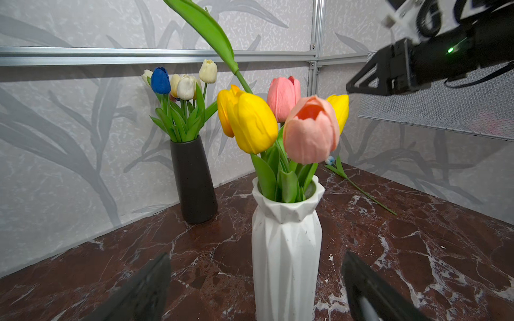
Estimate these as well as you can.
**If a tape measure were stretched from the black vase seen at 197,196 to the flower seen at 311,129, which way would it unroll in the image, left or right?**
right

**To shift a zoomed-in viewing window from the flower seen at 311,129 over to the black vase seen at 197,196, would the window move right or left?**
left

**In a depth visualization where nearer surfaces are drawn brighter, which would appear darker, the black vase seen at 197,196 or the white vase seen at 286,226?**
the black vase

